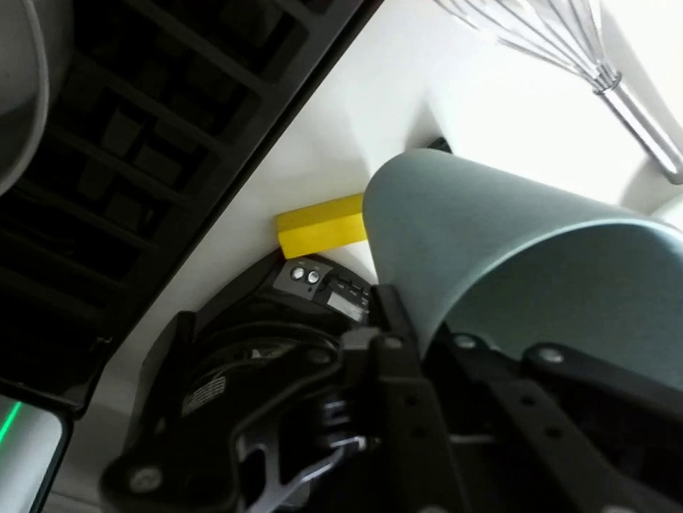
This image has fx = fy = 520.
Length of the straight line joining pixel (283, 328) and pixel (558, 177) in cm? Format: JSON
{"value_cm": 24.8}
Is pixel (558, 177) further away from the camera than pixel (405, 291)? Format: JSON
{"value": true}
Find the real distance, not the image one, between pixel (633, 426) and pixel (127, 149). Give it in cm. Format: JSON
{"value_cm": 35.4}
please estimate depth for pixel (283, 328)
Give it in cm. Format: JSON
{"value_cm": 42.5}
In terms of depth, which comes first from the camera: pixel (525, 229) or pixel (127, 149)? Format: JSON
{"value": "pixel (525, 229)"}
